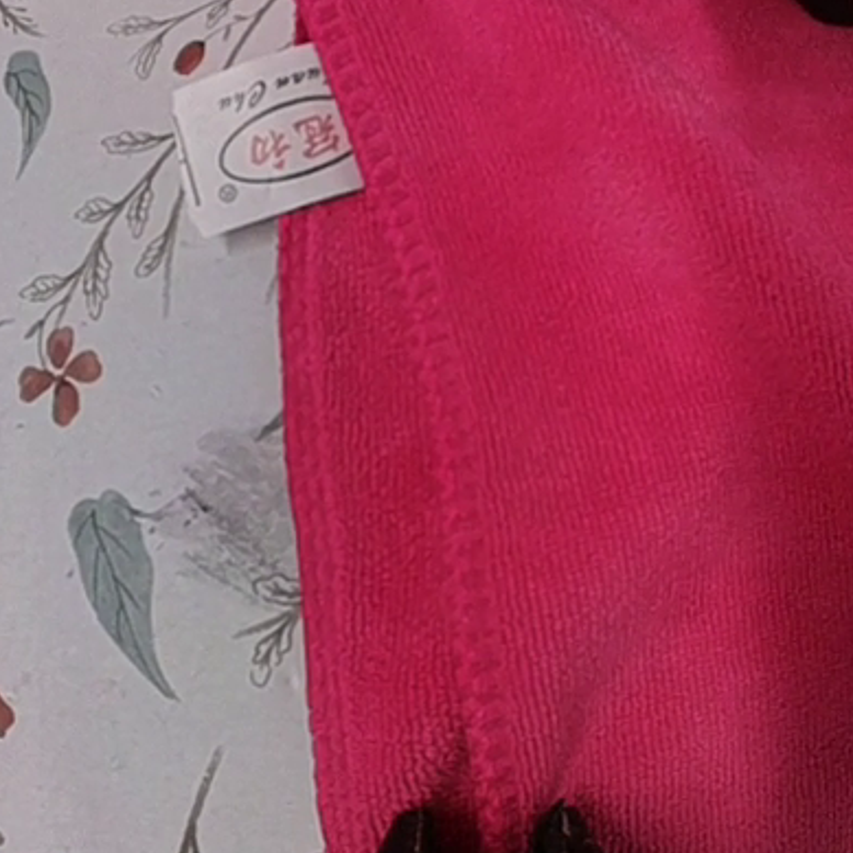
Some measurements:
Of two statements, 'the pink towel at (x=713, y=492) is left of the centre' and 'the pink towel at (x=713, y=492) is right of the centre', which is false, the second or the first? The first
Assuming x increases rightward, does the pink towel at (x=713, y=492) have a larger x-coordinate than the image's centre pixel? Yes
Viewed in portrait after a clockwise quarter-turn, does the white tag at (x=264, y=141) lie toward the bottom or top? Top
